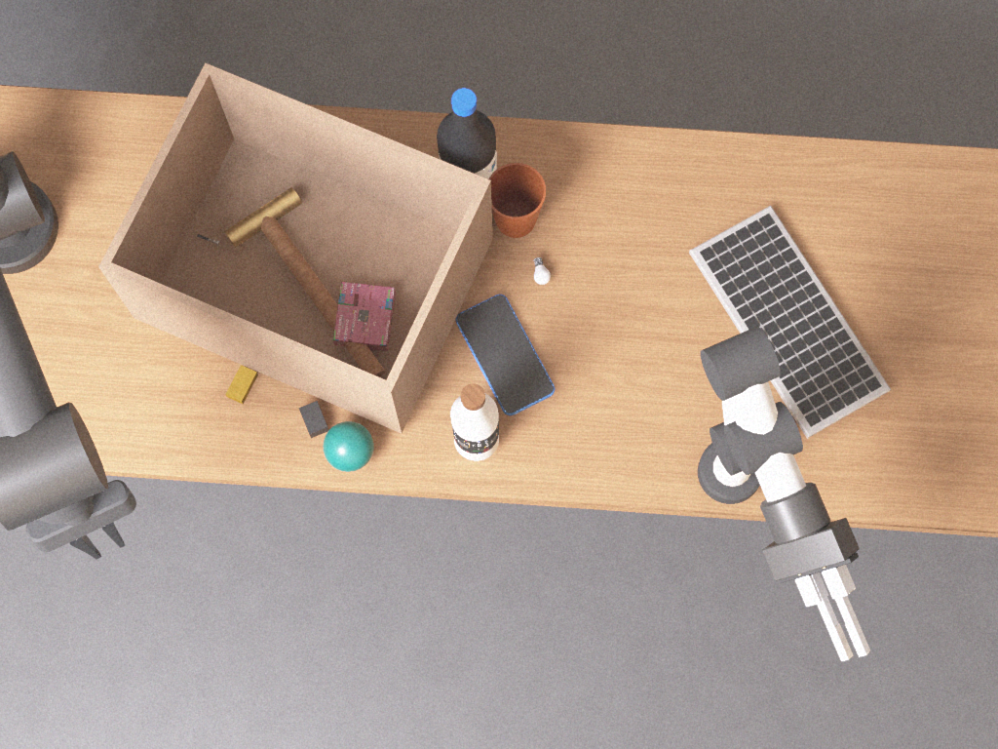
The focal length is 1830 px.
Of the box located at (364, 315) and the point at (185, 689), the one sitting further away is the point at (185, 689).
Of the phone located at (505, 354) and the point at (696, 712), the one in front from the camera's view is the phone located at (505, 354).
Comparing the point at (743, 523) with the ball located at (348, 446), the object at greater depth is the point at (743, 523).
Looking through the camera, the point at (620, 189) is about 2.53 m away.
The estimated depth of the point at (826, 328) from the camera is 2.46 m.
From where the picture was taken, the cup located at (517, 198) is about 2.51 m away.
